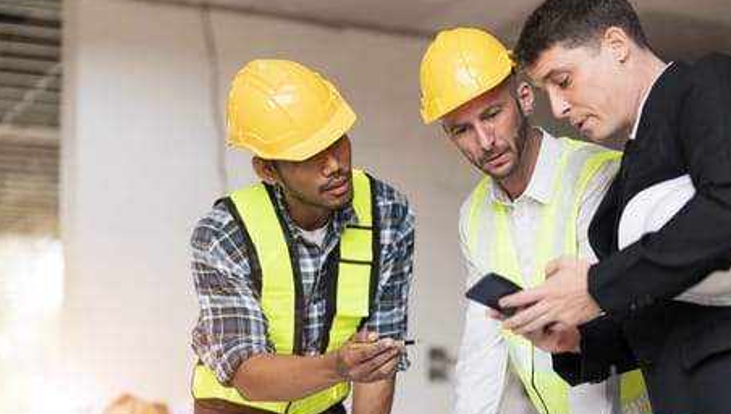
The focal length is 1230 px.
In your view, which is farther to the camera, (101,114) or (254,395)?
(101,114)

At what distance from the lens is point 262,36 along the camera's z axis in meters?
6.01

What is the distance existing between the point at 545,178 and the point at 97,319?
11.3 feet

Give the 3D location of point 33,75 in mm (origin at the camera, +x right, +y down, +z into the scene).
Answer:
(-2061, -817, 7616)

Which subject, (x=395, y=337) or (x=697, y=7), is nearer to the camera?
(x=395, y=337)

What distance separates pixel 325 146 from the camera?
2.37 metres

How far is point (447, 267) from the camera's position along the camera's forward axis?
625cm

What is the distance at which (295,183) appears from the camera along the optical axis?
2.43 meters

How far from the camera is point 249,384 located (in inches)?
90.4

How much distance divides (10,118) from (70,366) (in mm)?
3703

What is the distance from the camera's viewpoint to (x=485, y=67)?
7.89ft

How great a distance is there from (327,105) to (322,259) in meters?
0.31

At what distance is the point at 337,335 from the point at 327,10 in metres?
3.74

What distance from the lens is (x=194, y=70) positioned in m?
5.80

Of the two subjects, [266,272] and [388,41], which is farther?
[388,41]

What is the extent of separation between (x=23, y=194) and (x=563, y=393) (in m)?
9.77

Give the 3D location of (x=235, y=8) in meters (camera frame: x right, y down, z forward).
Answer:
(-0.63, -0.96, 5.97)

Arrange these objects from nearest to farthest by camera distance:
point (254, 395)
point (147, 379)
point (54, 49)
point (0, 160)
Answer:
point (254, 395), point (147, 379), point (54, 49), point (0, 160)

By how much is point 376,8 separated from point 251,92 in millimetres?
3698

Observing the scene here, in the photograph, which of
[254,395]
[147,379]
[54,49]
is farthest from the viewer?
[54,49]

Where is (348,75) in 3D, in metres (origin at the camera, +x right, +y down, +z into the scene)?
(-0.09, -0.66, 6.18)

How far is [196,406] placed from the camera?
8.59ft

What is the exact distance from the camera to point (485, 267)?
2459 millimetres
